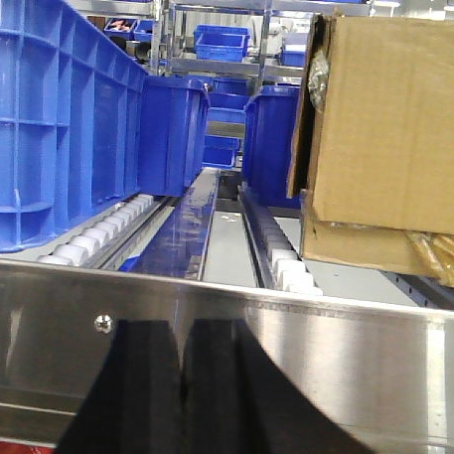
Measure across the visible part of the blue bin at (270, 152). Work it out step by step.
Physical size ≈ 17.6 cm
Endpoints: (270, 86), (271, 205)
Apparent size = sqrt((271 - 270)^2 + (205 - 86)^2) = 119 px
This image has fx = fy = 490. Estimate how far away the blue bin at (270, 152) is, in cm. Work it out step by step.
Distance = focal length * physical size / apparent size = 490 * 17.6 / 119 = 72.5 cm
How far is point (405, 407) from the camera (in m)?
0.23
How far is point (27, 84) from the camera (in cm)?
30.8
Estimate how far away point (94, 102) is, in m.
0.44
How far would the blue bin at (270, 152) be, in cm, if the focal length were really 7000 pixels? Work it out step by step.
Distance = focal length * physical size / apparent size = 7000 * 17.6 / 119 = 1035.3 cm
